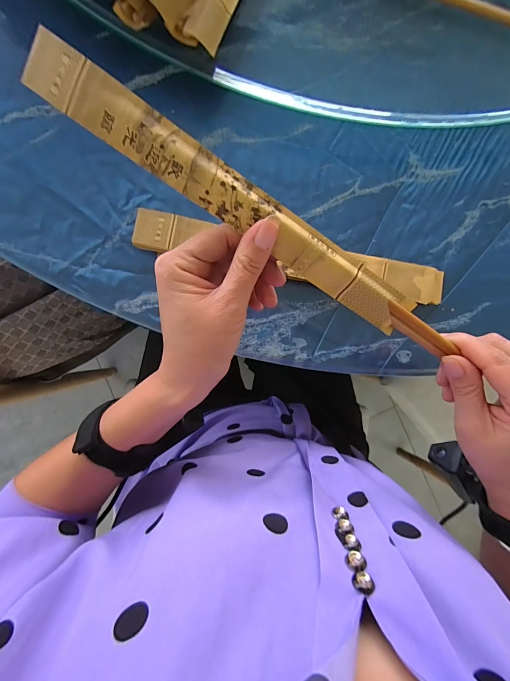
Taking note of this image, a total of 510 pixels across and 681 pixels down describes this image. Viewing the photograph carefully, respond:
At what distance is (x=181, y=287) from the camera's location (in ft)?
0.66

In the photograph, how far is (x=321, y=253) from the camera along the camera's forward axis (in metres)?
0.20

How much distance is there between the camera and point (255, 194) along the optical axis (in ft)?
0.64

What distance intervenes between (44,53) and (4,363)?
0.45 m

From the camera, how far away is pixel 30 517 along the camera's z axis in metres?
0.25

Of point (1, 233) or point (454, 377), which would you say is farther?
point (1, 233)

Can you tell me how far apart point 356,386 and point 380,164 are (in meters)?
0.86

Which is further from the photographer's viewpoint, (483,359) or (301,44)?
(301,44)

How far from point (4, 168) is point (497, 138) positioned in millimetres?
464

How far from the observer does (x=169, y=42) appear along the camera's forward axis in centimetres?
26.3

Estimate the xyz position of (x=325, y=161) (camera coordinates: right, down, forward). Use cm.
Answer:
(6.7, -16.9, 31.1)

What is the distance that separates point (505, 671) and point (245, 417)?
0.31 m

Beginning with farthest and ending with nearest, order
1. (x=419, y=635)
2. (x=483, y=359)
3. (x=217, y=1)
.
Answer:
(x=217, y=1)
(x=483, y=359)
(x=419, y=635)

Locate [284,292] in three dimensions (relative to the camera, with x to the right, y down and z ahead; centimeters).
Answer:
(2.7, -4.4, 30.4)

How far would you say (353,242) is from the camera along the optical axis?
0.31 metres

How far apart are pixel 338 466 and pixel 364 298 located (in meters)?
0.16

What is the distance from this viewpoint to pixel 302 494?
0.24m

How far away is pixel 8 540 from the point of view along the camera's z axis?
0.23m

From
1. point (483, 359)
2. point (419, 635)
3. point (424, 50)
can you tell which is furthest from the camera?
point (424, 50)

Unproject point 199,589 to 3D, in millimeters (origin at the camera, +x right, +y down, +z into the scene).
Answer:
(-28, 126, 166)

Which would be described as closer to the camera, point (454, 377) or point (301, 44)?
point (454, 377)

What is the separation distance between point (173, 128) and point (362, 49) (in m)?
0.21

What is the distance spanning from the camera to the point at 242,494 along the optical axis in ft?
0.76
